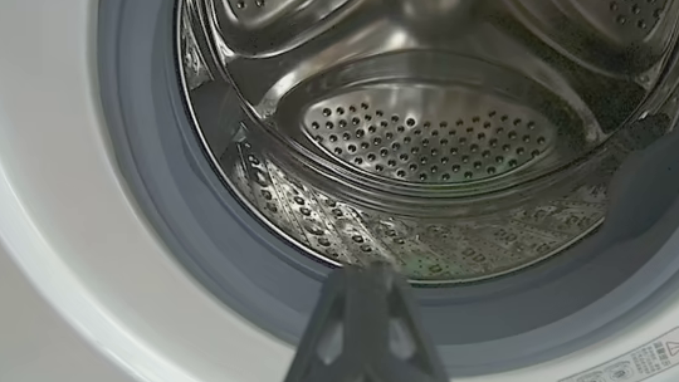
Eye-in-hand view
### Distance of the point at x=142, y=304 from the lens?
40.9cm

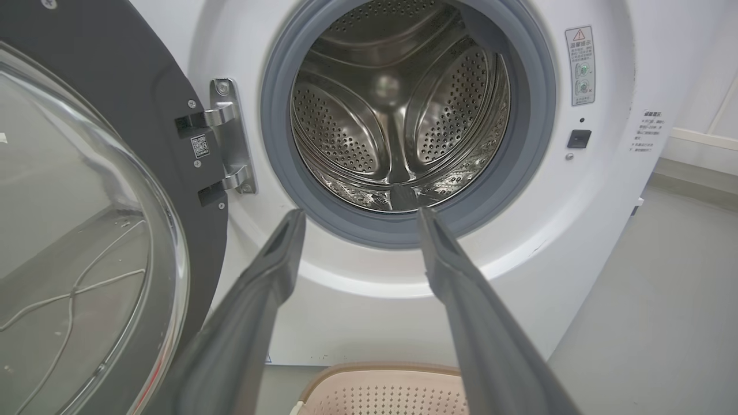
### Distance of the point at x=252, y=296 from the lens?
7.4cm

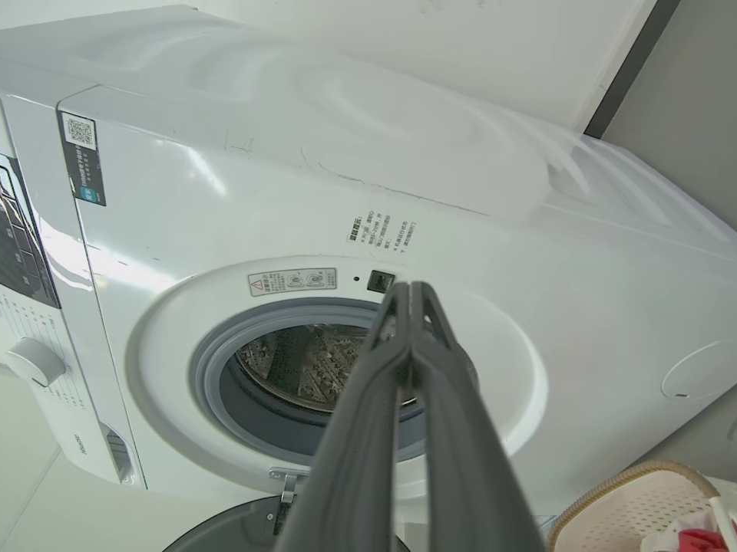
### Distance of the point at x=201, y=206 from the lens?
29.7cm

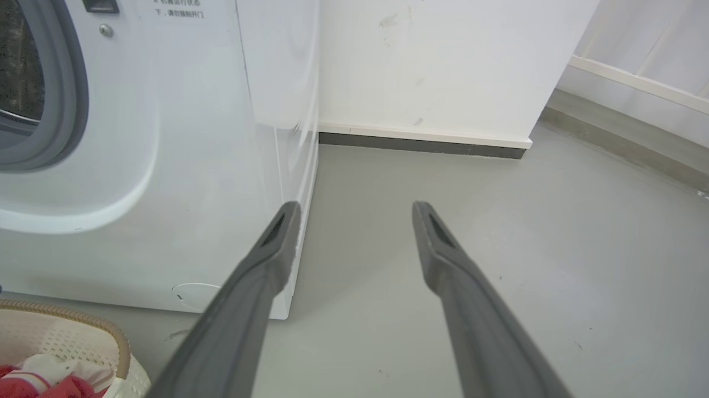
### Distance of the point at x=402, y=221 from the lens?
70.5cm

